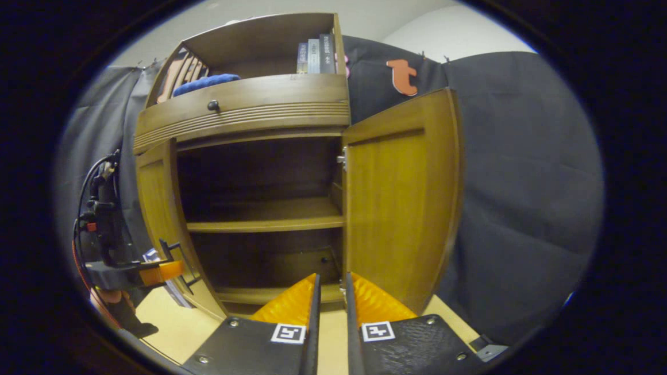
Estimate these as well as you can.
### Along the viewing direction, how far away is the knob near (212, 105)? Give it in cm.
26.9

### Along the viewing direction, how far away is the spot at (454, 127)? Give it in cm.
10.0

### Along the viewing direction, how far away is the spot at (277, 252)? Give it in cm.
72.3

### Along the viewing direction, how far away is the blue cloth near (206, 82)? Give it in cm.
29.5

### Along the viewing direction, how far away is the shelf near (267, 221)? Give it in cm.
37.8

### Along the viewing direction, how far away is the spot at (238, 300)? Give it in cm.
38.8

